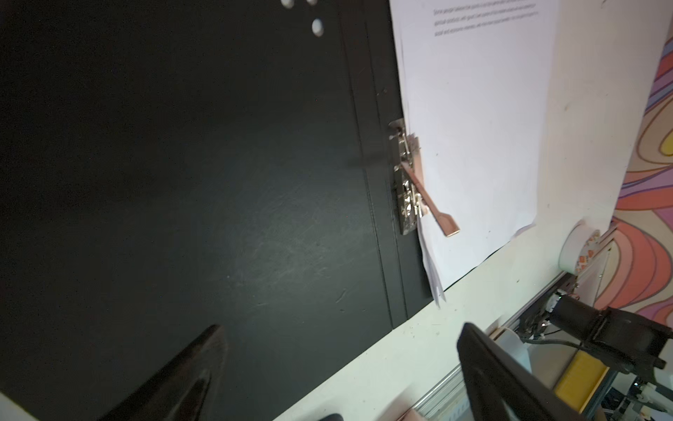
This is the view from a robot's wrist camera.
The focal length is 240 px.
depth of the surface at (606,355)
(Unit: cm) 38.8 cm
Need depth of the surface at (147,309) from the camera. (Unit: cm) 14.1 cm
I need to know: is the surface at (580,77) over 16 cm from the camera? Yes
